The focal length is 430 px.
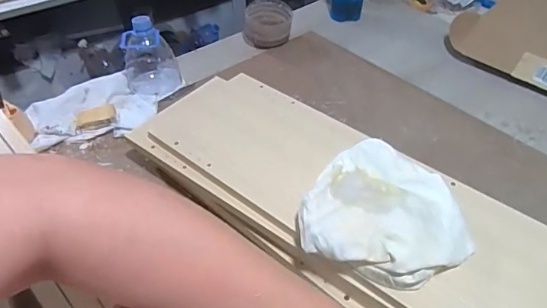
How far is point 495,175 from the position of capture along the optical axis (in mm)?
680

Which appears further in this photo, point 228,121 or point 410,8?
point 410,8

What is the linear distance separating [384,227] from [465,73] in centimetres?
56.1

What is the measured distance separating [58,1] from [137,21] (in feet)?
2.122

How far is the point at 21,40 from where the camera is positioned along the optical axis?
5.314ft

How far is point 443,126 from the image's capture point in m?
0.741

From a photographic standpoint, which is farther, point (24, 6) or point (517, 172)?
point (24, 6)

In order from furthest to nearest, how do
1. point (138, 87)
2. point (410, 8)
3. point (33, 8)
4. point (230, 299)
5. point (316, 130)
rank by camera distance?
1. point (33, 8)
2. point (410, 8)
3. point (138, 87)
4. point (316, 130)
5. point (230, 299)

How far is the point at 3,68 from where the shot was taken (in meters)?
1.570

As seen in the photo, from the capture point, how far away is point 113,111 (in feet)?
2.440

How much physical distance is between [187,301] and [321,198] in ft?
0.821

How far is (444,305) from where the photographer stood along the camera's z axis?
1.437 feet

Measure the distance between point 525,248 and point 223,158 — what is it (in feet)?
1.229

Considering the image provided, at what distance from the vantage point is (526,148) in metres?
0.707

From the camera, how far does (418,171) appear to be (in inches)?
20.05

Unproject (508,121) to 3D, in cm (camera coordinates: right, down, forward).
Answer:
(41.9, -5.8, 77.8)

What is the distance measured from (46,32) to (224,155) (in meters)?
1.442

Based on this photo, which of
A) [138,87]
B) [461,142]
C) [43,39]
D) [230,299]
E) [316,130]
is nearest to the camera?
[230,299]

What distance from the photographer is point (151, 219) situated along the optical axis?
24.1 centimetres

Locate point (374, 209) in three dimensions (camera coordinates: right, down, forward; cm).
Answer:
(10.6, 5.8, 45.6)

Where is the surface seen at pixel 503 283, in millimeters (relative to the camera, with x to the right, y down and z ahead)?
(242, 136, 456)

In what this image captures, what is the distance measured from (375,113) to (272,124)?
0.230 meters

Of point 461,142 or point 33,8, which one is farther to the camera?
point 33,8
